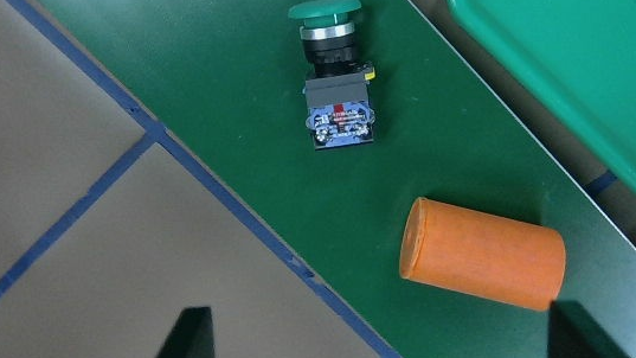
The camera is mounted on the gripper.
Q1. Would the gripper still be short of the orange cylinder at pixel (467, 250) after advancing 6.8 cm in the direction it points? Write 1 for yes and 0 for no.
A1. 1

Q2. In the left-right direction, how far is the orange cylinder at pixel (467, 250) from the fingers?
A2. right: 5.9 cm

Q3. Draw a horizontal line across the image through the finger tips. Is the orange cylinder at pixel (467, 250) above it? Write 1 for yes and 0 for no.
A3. 1

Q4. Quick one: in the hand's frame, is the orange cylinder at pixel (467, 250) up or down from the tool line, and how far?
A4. down: 3.0 cm

